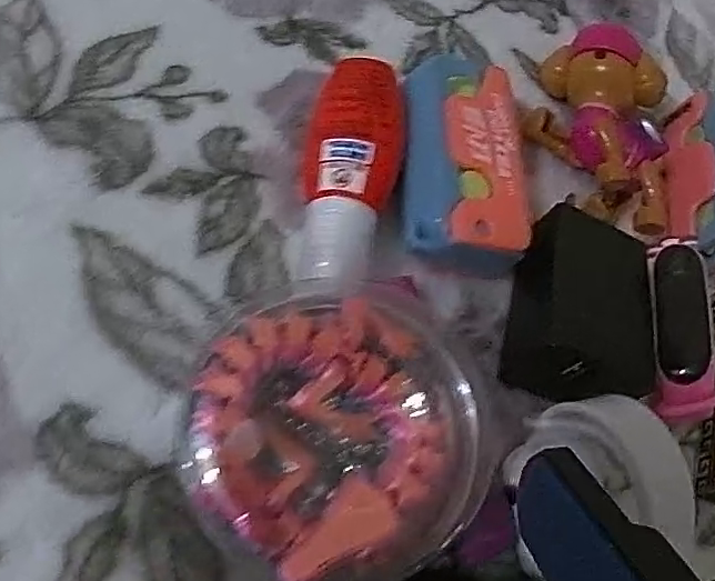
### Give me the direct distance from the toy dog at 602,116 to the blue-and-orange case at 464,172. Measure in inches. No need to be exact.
3 inches

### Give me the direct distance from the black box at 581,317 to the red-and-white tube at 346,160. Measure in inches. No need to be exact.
3 inches

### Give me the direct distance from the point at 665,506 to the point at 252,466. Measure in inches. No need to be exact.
4 inches

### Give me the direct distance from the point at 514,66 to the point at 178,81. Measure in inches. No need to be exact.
5 inches

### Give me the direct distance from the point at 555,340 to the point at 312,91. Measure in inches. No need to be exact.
4 inches

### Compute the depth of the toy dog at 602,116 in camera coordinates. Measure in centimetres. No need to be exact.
23 centimetres

